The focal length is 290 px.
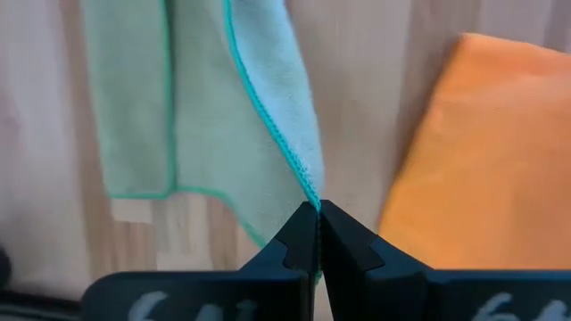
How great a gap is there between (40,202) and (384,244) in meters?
0.369

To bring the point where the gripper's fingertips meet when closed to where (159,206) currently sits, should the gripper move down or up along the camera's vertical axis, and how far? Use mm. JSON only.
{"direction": "down", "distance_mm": 22}

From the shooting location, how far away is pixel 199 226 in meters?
0.278

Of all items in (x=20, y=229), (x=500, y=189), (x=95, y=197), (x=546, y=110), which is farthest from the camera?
(x=20, y=229)

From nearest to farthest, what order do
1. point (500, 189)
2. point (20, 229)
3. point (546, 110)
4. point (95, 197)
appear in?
point (546, 110), point (500, 189), point (95, 197), point (20, 229)

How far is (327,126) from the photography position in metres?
0.236

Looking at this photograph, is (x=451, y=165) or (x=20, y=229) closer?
(x=451, y=165)

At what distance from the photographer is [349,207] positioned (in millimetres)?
249

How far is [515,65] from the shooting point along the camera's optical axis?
0.192m

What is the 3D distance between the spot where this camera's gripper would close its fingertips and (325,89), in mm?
144

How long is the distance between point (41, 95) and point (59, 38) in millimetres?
58

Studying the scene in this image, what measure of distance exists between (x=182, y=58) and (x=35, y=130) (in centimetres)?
17.5

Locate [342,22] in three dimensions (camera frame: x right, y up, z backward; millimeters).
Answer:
(40, 106, -215)

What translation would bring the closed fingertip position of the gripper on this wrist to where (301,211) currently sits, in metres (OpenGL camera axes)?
(-0.006, 0.003, 0.015)

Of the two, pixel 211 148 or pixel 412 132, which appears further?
pixel 211 148

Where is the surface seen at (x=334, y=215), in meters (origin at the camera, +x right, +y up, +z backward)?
(0.014, -0.016, -0.091)

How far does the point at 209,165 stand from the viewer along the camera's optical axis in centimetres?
26.0

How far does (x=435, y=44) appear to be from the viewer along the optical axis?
8.21 inches

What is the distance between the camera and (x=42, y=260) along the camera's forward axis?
1.055 feet

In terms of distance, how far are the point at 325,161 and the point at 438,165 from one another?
0.282 ft

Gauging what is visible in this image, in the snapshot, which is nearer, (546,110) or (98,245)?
(546,110)

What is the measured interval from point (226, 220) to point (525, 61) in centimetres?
26.1

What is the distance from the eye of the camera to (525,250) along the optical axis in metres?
0.234

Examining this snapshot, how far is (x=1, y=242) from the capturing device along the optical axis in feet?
1.065

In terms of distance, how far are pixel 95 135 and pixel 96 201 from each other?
6.8 cm

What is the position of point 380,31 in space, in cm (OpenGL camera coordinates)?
(6.8, 9.8, -21.3)

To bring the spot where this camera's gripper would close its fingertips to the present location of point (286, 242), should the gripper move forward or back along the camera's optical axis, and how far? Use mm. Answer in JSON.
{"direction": "back", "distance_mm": 38}
